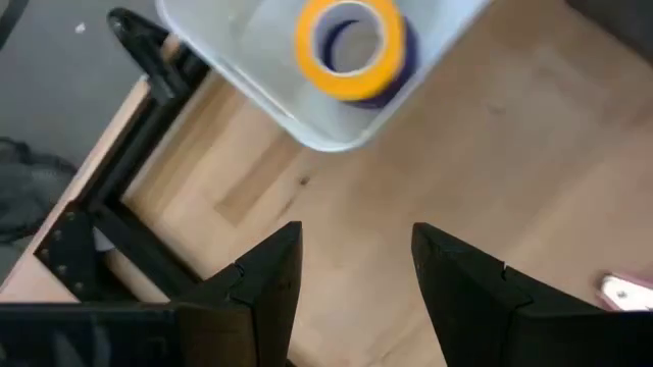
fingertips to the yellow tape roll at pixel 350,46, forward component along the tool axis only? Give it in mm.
116 mm.
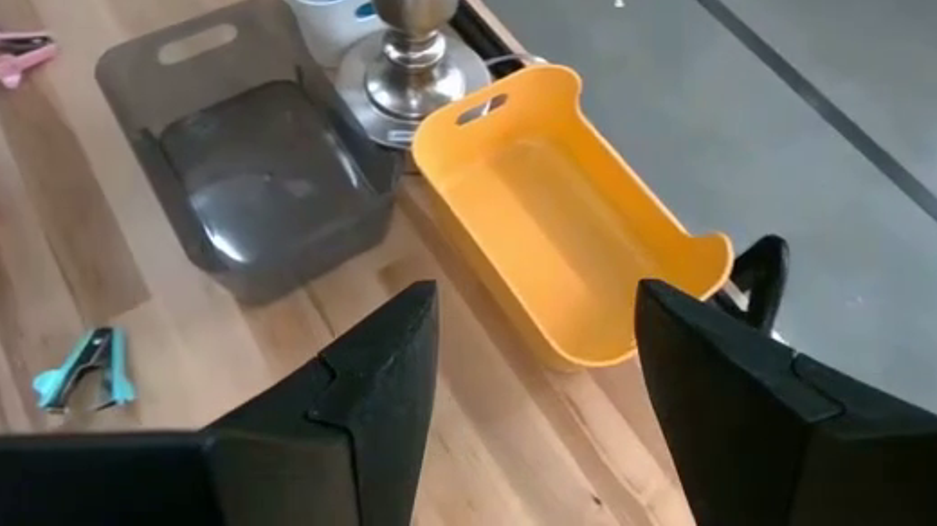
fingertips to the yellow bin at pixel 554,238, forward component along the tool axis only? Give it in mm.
317 mm.
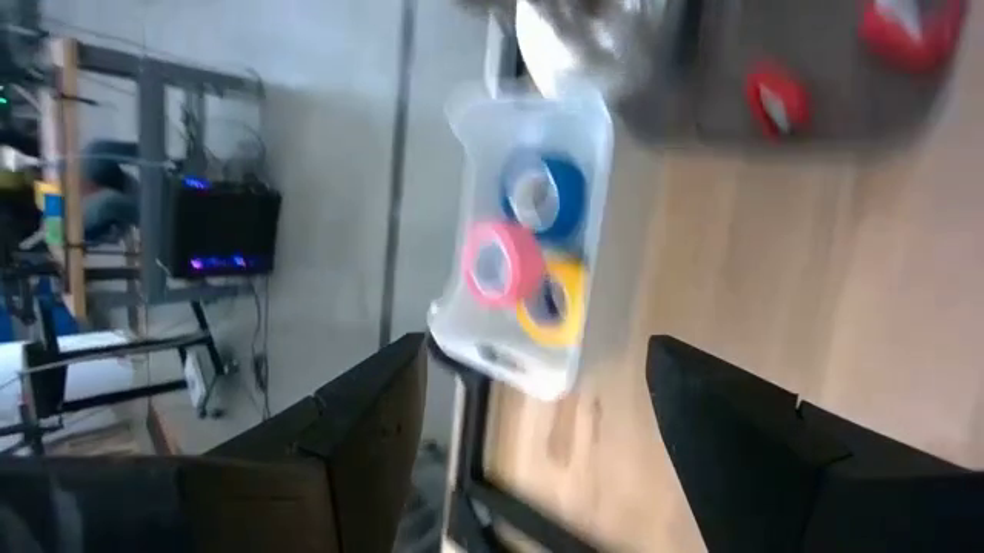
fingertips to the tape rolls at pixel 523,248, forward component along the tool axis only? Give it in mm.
237 mm.
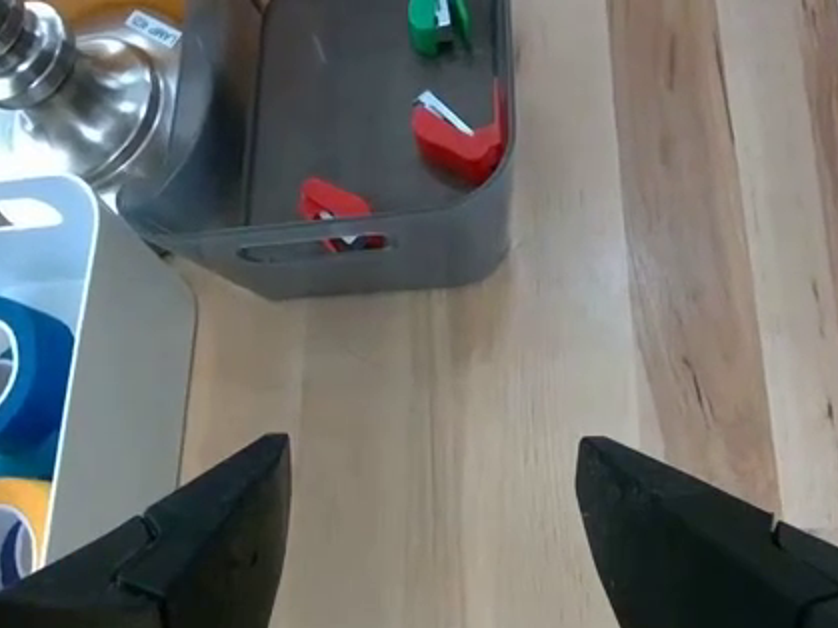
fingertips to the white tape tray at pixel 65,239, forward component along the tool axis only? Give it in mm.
187 mm.
